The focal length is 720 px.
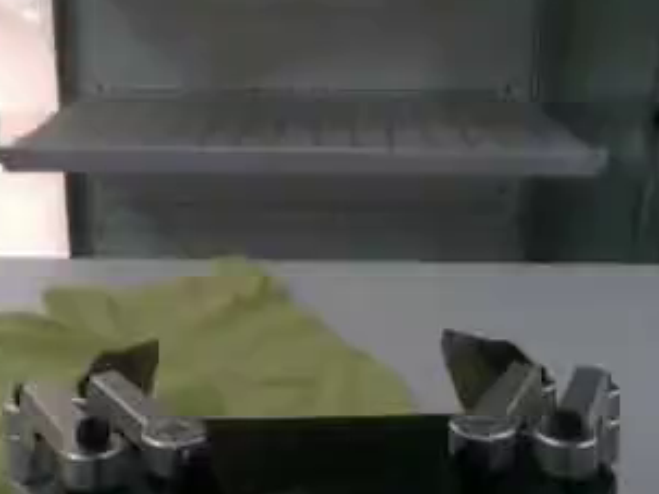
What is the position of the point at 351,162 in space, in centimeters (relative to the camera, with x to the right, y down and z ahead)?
(3.0, -12.4, 104.8)

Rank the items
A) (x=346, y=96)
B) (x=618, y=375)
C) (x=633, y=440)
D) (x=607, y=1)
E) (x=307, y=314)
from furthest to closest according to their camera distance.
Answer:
(x=346, y=96), (x=607, y=1), (x=307, y=314), (x=618, y=375), (x=633, y=440)

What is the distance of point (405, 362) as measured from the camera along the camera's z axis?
0.41 metres

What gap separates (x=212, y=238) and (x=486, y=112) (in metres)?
0.59

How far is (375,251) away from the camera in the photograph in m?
1.46

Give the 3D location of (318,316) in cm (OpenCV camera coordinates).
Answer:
(-0.8, 4.3, 45.8)

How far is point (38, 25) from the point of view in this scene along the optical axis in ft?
5.02

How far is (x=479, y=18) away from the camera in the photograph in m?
1.33

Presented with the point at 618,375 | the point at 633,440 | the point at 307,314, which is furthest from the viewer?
the point at 307,314

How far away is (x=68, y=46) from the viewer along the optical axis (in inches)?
53.02

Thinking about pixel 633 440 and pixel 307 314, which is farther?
pixel 307 314

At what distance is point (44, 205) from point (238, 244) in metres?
0.56

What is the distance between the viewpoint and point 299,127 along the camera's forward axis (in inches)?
45.13

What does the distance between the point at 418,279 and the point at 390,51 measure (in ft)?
3.03

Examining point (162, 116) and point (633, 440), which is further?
point (162, 116)

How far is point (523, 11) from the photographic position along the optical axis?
132.2 centimetres

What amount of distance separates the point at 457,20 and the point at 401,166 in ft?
1.42

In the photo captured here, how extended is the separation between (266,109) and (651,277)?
83.8cm

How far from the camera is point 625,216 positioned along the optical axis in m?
1.03

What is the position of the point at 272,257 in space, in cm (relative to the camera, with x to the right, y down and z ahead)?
(-11.7, 2.0, 146.5)

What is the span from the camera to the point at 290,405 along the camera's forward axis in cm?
36.8

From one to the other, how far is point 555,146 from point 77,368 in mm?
868

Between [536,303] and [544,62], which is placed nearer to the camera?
[536,303]
